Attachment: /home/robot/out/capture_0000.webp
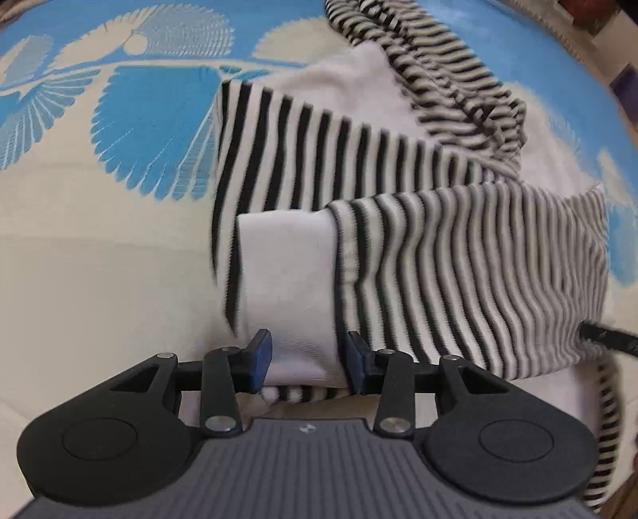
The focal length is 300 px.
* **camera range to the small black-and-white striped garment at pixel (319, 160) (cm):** 20.3
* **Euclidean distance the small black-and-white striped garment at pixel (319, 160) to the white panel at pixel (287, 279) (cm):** 9.8
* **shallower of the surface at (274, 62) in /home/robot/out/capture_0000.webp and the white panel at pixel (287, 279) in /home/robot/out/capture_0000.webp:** white panel at pixel (287, 279) in /home/robot/out/capture_0000.webp
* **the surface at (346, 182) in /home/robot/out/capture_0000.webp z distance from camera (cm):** 20.7
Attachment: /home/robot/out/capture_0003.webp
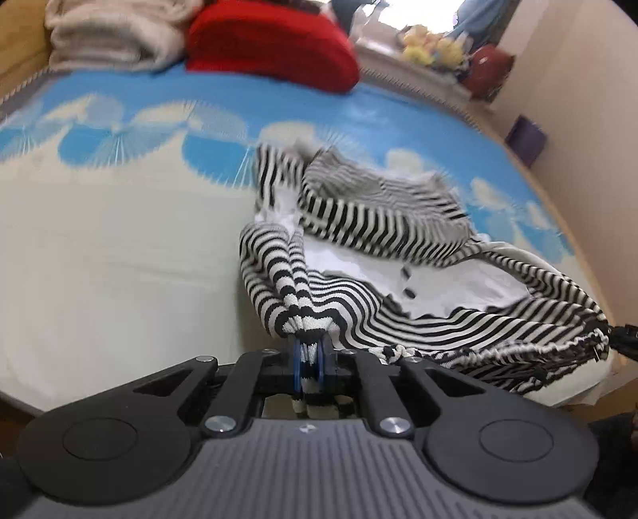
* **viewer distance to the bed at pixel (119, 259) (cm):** 32.5
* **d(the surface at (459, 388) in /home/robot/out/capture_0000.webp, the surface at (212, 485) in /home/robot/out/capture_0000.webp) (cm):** 6.8
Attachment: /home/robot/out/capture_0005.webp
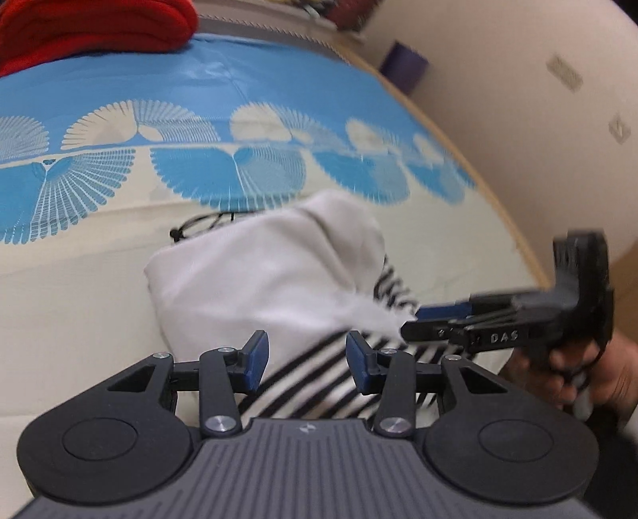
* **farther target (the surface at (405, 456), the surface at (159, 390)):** surface at (159, 390)
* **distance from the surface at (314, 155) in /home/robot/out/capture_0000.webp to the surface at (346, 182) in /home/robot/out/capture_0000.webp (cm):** 3.0
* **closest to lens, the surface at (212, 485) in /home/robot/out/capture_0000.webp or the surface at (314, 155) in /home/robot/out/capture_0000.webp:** surface at (212, 485) in /home/robot/out/capture_0000.webp
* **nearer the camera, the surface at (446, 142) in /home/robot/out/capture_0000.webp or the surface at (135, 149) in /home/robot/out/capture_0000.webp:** surface at (135, 149) in /home/robot/out/capture_0000.webp
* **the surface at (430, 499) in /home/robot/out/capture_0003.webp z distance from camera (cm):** 3.7
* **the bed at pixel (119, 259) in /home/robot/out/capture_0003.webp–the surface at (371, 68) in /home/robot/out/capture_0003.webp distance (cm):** 137.2
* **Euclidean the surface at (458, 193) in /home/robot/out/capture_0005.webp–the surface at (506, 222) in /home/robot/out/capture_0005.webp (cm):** 22.7
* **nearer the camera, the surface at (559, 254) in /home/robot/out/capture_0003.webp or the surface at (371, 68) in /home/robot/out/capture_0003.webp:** surface at (559, 254) in /home/robot/out/capture_0003.webp
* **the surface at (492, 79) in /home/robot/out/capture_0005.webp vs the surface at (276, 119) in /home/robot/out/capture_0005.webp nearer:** surface at (276, 119) in /home/robot/out/capture_0005.webp
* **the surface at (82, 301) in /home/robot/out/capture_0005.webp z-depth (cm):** 22.5
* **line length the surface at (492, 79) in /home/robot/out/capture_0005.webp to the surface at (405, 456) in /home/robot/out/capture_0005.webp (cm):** 144.3
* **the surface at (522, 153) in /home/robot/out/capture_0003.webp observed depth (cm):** 117.3
